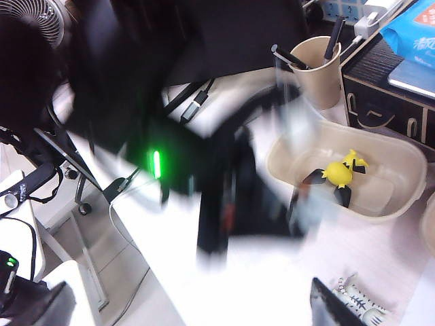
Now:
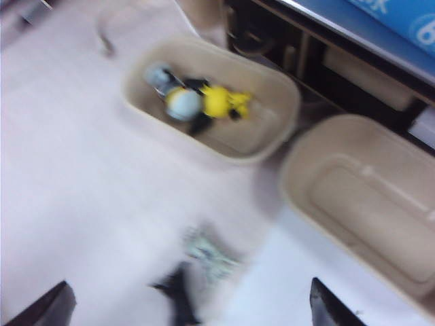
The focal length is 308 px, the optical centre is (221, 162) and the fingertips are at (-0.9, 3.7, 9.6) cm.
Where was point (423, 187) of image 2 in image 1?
out of view
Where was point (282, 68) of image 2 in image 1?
[406, 136]
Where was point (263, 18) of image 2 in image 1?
[382, 99]
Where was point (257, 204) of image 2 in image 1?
[401, 258]
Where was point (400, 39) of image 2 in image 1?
out of view
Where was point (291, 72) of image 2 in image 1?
[415, 138]
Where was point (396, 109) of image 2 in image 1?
out of view
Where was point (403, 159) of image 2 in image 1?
out of view
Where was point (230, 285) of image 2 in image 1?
out of view
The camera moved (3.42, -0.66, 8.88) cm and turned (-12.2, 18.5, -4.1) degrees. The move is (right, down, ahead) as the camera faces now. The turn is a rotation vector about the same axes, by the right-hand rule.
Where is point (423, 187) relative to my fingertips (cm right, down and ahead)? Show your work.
Match in image 1: out of view, so can't triangulate
Depth ≈ 28.1 cm
Right of the camera = (x − centre x) × depth ÷ focal length = (423 − 221) × 28.1 ÷ 308 = 18.4 cm
Down from the camera = (y − centre y) × depth ÷ focal length = (187 − 162) × 28.1 ÷ 308 = 2.3 cm
Offset = (right, down, depth) − fingertips = (18.4, 2.3, 28.1) − (-0.9, 3.7, 9.6) = (19.3, -1.4, 18.5) cm
Would the fingertips close on that exact spot? no
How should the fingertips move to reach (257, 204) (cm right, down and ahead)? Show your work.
Match in image 1: (401, 258)
Lens distortion: small, but the parallax is too slight for a reliable depth
Depth ≈ 31.0 cm
Right of the camera = (x − centre x) × depth ÷ focal length = (257 − 221) × 31.0 ÷ 308 = 3.6 cm
Down from the camera = (y − centre y) × depth ÷ focal length = (204 − 162) × 31.0 ÷ 308 = 4.2 cm
Offset = (right, down, depth) − fingertips = (3.6, 4.2, 31.0) − (-0.9, 3.7, 9.6) = (4.5, 0.5, 21.4) cm
Would the fingertips close on that exact spot? no
